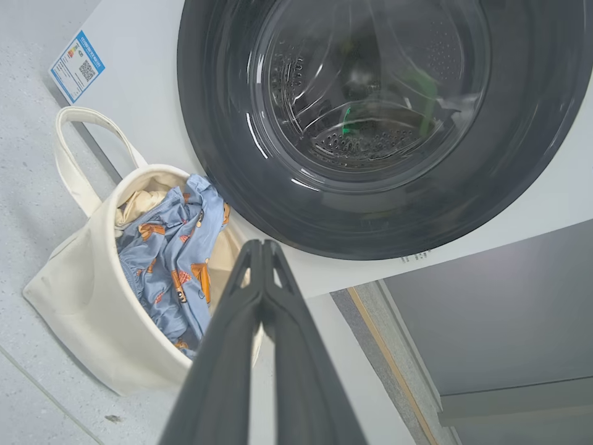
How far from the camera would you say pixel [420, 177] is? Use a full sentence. The camera is separated from pixel [420, 177] by 43.8 centimeters.
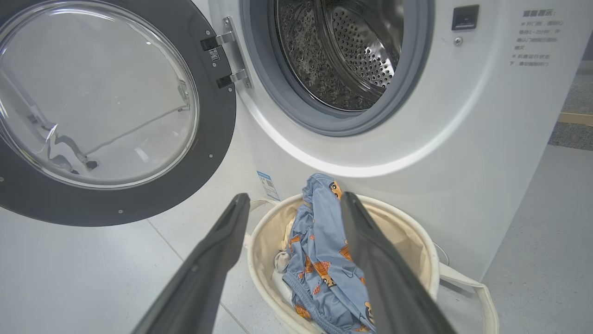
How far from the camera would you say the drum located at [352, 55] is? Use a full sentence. The camera is separated from the drum located at [352, 55] by 66.3 centimeters.
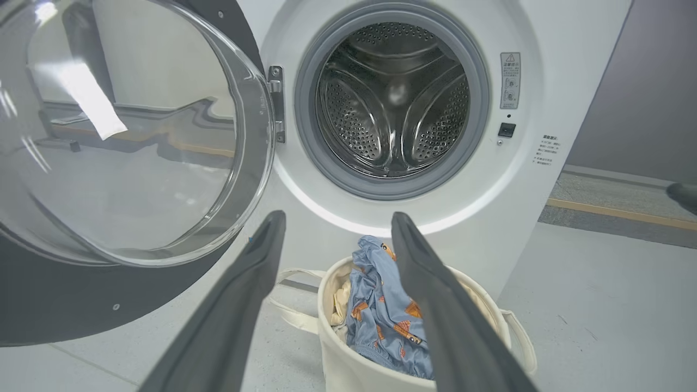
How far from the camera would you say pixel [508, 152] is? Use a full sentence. The camera is separated from pixel [508, 152] by 44.5 centimeters.
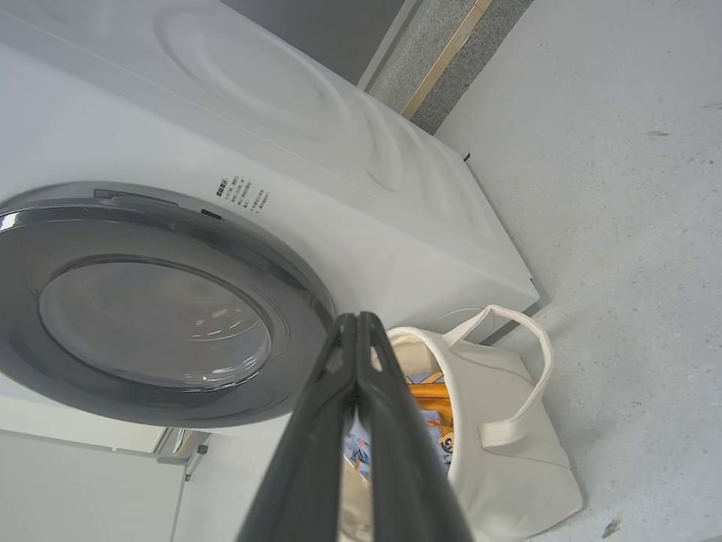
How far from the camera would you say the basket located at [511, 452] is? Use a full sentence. The camera is separated from the basket located at [511, 452] by 38.2 centimeters.
